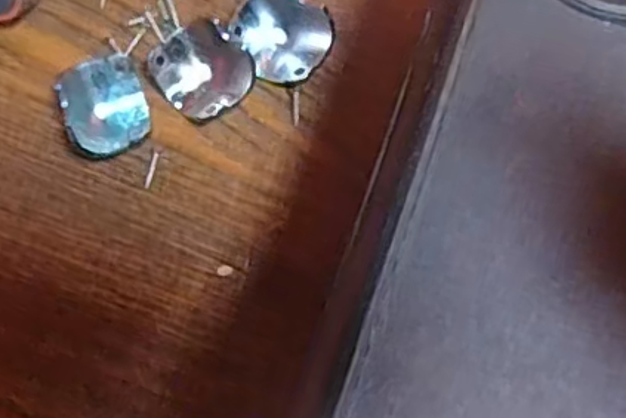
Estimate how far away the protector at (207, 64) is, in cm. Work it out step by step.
Edges: (169, 34), (236, 106)
True size ≈ 3.6 cm
Size in pixels = √((236 - 169)² + (106 - 34)²) = 98 px
Focal length ≈ 820 px
Depth = focal length × true size / size in pixels = 820 × 3.6 / 98 = 30.1 cm
